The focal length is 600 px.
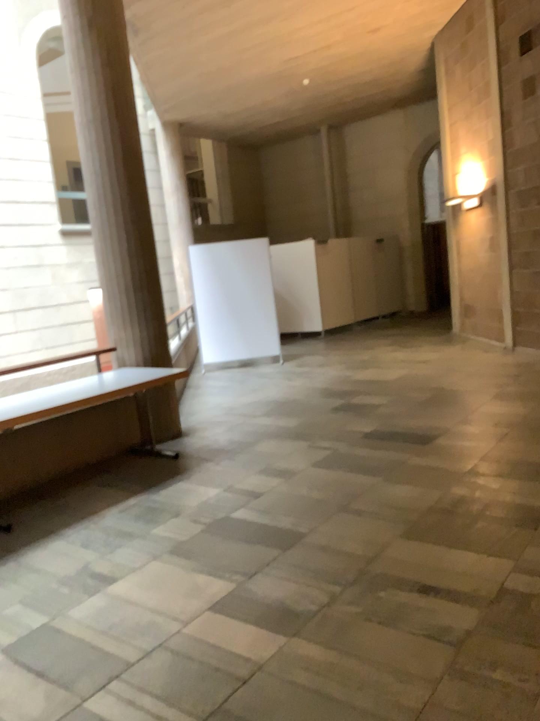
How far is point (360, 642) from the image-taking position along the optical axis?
2.33m

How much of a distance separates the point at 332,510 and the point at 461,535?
79cm

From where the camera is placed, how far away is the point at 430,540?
3080mm

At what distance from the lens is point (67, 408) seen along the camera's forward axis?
4082 mm

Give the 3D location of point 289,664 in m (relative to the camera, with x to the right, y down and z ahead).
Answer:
(0.07, 1.13, 2.24)

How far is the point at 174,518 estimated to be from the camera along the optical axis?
3.72m

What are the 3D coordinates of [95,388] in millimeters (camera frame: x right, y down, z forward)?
(-1304, 225, 4496)

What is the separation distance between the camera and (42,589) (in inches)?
119

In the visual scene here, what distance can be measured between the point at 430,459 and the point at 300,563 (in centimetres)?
166

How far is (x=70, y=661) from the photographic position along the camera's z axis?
239 centimetres

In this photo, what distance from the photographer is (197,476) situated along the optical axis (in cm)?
444

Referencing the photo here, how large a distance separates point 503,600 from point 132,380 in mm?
3095

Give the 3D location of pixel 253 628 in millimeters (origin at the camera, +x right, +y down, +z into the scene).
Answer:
(-74, 1107, 2486)

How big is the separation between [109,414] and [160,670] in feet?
9.26

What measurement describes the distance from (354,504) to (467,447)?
1.24m

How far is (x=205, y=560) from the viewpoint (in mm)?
3125

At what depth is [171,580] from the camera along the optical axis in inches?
116

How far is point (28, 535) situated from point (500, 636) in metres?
2.76
